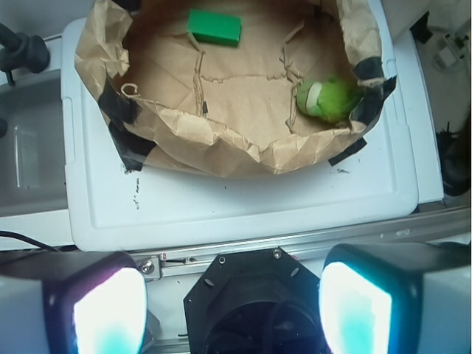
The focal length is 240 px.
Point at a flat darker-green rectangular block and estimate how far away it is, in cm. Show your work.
Pixel: (214, 27)
Endpoints: (187, 24), (240, 32)
Apparent span = √((240 - 187)² + (32 - 24)²) = 54 px
Actual span ≈ 6.4 cm
Depth = focal length × actual span / apparent span = 240 × 6.4 / 54 = 28.4 cm
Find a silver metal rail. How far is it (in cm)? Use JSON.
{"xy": [309, 246], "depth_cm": 28.3}
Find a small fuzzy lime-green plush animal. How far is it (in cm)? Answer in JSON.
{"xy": [330, 97], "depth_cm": 24.4}
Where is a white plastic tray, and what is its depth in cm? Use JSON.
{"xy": [221, 210], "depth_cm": 28.4}
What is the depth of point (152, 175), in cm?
28.6
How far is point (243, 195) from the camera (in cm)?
28.6
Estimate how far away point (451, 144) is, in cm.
28.9
